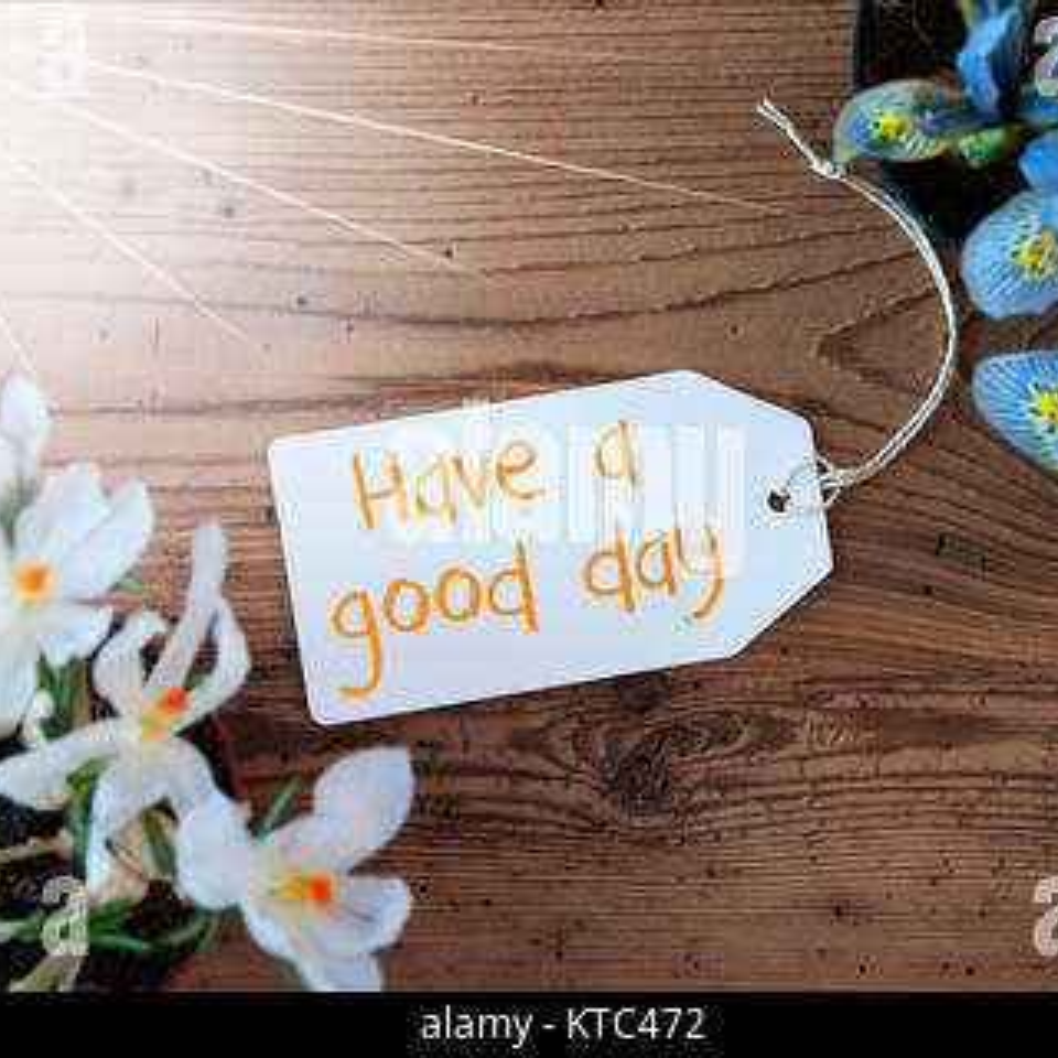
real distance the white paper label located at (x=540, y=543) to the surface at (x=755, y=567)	40 mm.
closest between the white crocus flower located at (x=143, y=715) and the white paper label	The white crocus flower.
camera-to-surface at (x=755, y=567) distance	370 mm.
